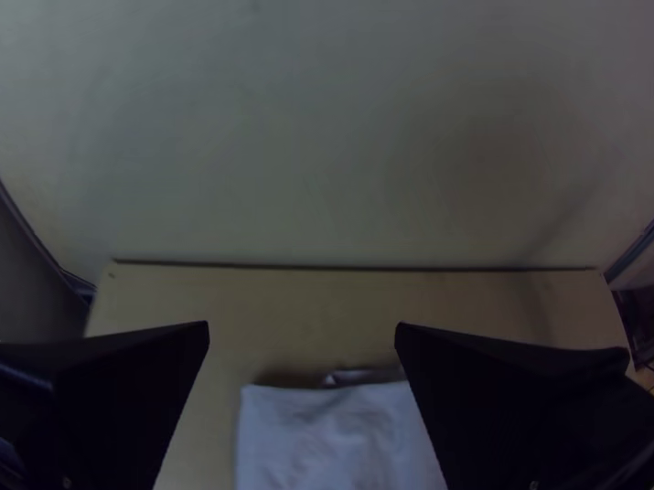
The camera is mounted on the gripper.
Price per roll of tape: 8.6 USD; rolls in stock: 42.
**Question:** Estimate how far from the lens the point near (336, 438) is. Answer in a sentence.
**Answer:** From the lens, the point near (336, 438) is about 368 millimetres away.

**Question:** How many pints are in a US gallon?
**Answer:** 8 pints

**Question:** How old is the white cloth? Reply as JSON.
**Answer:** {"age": null, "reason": "cannot be told from the photo"}

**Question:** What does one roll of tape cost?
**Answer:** One roll of tape costs 8.6 USD.

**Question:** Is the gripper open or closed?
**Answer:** The gripper is open.

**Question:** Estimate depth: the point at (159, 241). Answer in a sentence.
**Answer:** From the viewpoint of this photo, the point at (159, 241) is 469 millimetres away.

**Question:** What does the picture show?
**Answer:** A dim view from a gripper's camera shows two dark gripper fingers over a tan surface with a pale, cloth-like item on it, in front of a plain light wall or panel.

